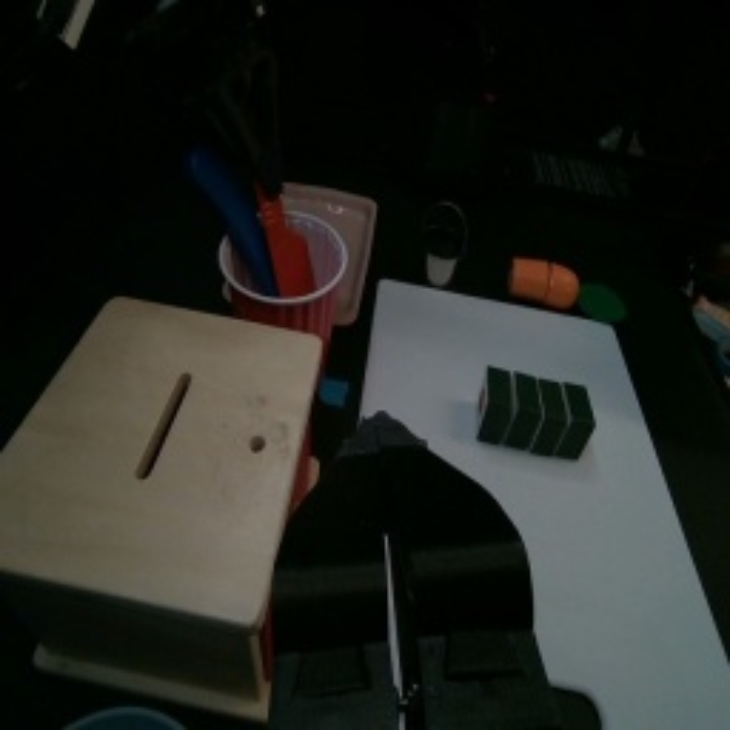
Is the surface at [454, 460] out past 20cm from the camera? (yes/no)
yes
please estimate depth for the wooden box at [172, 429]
The camera is 24.8cm from the wooden box at [172, 429].
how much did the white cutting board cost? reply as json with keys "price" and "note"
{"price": null, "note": "can't tell the price from a photo"}
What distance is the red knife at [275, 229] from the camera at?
Maybe 34.9cm.
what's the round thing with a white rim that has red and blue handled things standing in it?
a plastic cup
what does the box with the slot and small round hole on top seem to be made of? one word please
wood
